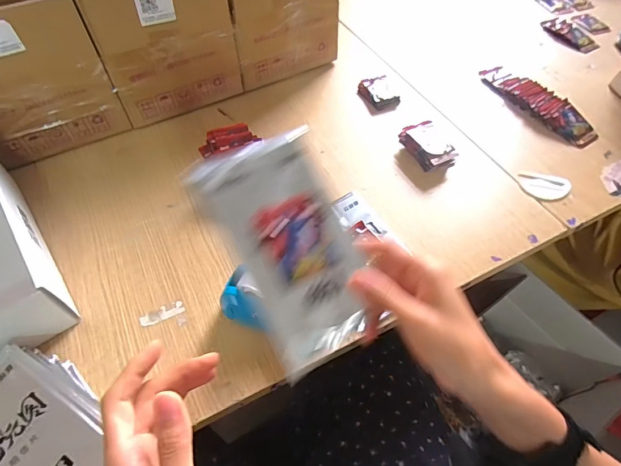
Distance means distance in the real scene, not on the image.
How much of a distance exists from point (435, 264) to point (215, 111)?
0.452 meters

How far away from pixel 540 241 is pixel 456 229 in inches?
4.33

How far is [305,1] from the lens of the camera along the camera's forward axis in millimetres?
649

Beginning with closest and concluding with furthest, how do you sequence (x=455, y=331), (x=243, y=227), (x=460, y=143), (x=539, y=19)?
(x=455, y=331), (x=243, y=227), (x=460, y=143), (x=539, y=19)

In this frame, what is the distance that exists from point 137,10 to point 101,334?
424 mm

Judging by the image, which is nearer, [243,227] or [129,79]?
[243,227]

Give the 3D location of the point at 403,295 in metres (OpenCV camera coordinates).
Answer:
(0.073, 0.048, 0.307)

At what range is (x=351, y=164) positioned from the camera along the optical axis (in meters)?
0.619

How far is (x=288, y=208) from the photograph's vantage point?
1.064 ft

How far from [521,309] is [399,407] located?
0.672 m

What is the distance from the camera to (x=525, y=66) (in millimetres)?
756

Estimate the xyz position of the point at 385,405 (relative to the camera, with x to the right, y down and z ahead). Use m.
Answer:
(0.105, 0.240, 0.550)

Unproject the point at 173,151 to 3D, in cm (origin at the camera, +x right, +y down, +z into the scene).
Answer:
(-22.0, -13.1, 63.2)

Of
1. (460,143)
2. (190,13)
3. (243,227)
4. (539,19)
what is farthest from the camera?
(539,19)

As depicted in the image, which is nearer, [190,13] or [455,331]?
[455,331]

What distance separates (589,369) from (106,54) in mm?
1200

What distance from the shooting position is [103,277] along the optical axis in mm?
501

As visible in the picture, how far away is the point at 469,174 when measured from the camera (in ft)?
1.989

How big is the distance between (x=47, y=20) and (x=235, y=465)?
62.0 centimetres

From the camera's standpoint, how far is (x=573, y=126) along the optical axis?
2.125 feet

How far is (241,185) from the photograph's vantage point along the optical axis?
1.036 ft

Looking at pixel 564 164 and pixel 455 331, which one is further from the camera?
pixel 564 164

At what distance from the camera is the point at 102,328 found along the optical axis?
1.525 ft
